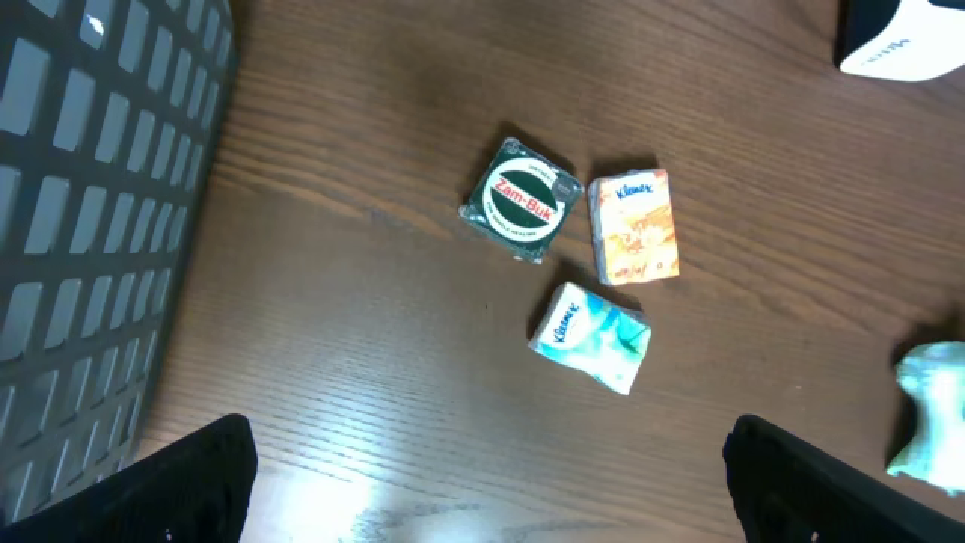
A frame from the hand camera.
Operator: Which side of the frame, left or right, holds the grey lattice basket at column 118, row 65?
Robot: left
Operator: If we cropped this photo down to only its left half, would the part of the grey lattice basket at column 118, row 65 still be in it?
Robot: yes
